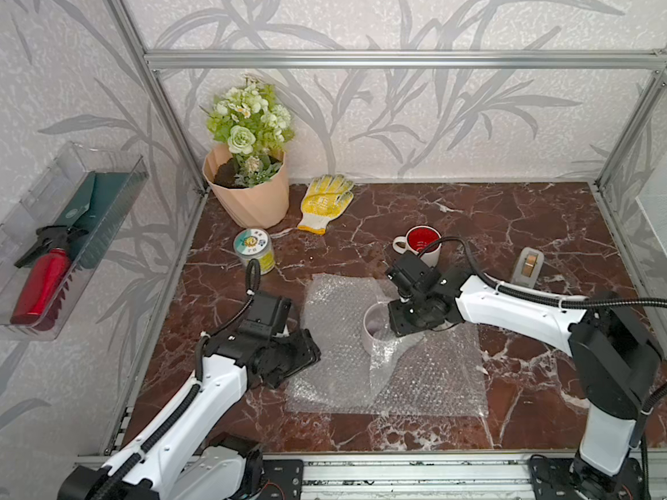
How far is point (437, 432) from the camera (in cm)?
81.1
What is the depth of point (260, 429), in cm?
81.4
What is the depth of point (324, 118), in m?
1.111
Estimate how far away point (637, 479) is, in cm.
75.1
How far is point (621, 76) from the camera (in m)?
1.021
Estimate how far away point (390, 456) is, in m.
0.786
